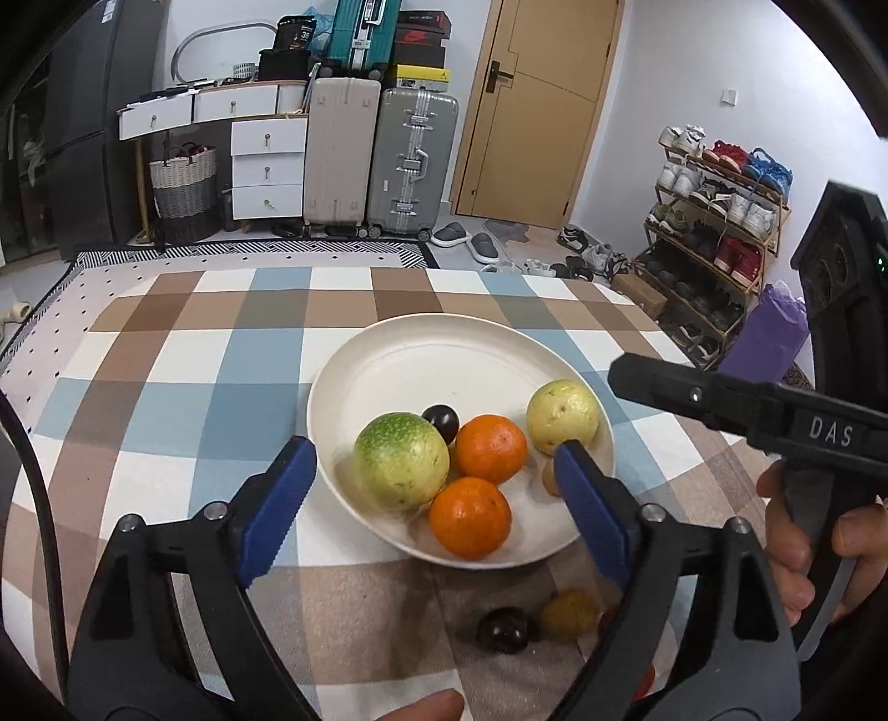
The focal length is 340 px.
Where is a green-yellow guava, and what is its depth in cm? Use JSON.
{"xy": [401, 462], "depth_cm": 15.8}
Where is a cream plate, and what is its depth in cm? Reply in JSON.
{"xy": [389, 355], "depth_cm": 27.5}
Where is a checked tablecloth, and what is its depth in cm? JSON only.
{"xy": [167, 361], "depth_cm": 23.1}
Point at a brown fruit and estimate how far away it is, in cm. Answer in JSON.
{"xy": [569, 616], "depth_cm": 12.5}
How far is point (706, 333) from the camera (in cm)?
125.6
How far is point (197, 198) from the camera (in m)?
1.363
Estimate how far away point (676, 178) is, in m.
1.234
